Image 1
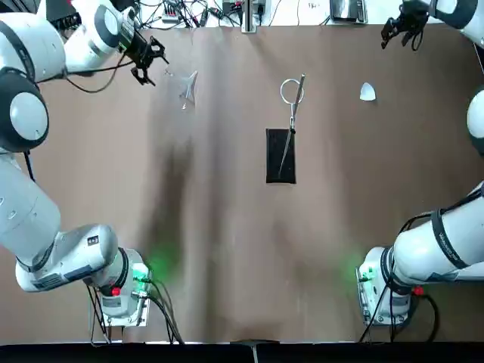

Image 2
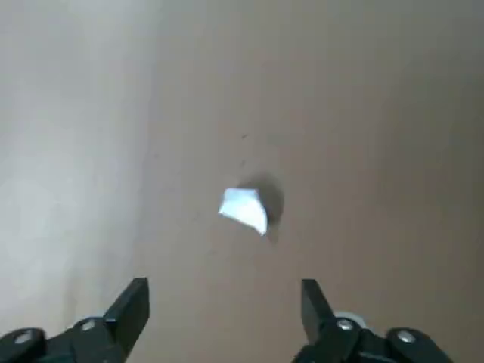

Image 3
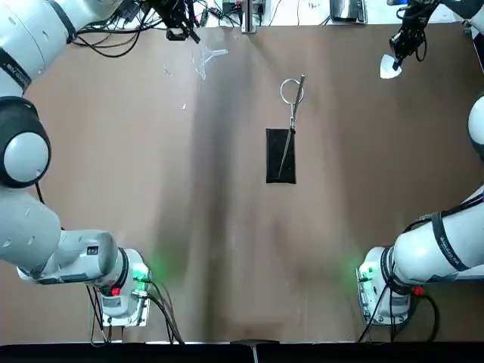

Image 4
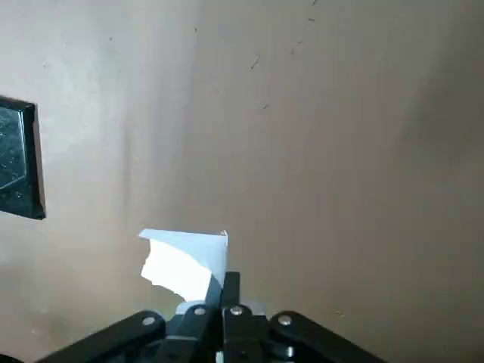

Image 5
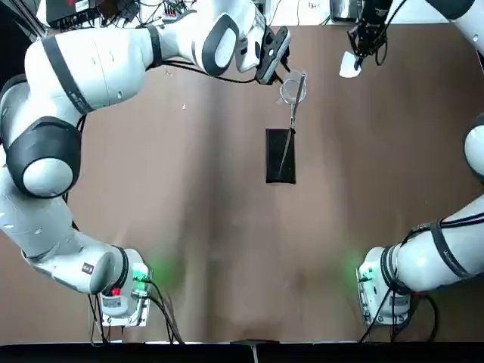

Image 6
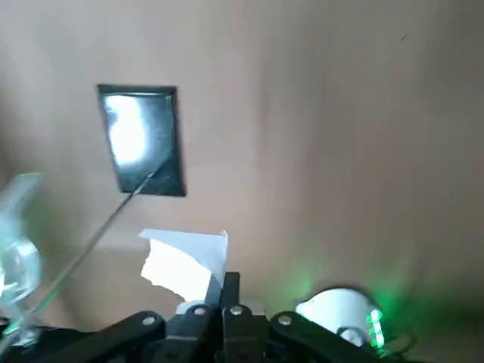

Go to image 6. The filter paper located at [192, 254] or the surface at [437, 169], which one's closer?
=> the filter paper located at [192, 254]
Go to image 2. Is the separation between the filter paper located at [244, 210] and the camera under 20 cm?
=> no
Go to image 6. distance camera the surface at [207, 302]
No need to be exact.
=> 12 cm
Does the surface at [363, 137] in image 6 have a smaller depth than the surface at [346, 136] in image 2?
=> no
